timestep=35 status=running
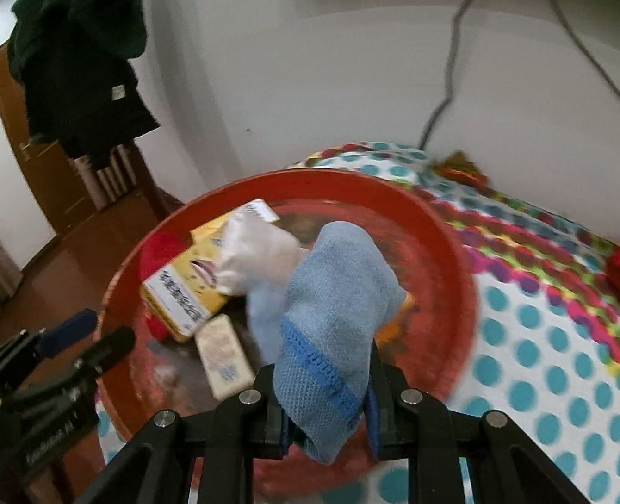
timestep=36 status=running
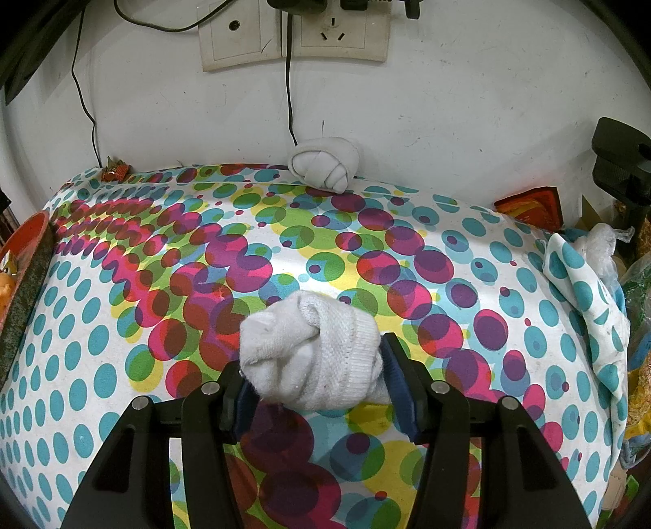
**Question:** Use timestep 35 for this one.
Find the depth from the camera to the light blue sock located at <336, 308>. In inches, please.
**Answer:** The camera is 3.5 inches from the light blue sock located at <336, 308>.

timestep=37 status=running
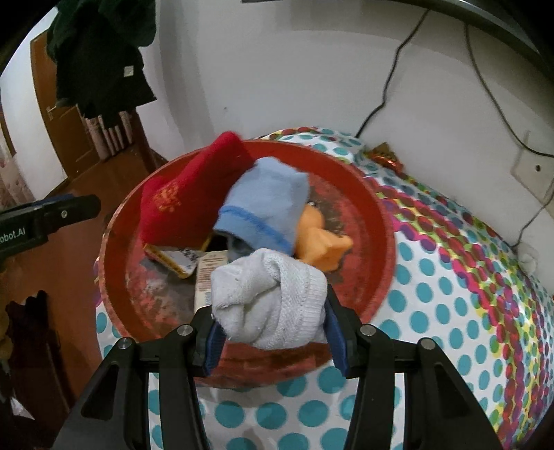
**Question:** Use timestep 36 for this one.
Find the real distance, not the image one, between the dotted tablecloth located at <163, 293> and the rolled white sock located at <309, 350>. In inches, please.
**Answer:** About 4.9 inches.

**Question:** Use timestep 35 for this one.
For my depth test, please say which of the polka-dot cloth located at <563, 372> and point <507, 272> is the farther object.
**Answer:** Point <507, 272> lies farther out.

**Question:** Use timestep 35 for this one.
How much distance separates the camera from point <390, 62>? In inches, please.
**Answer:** 13.4 inches or so.

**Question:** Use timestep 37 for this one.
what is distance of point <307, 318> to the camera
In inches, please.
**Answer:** Looks like 3.5 inches.

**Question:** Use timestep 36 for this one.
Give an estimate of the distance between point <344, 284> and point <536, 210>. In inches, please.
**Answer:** That's roughly 8.6 inches.

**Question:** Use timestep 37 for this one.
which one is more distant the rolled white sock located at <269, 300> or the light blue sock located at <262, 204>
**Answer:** That's the light blue sock.

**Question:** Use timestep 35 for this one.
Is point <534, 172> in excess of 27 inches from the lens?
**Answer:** no

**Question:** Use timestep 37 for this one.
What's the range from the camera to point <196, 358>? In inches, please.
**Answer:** Its depth is about 2.6 inches.

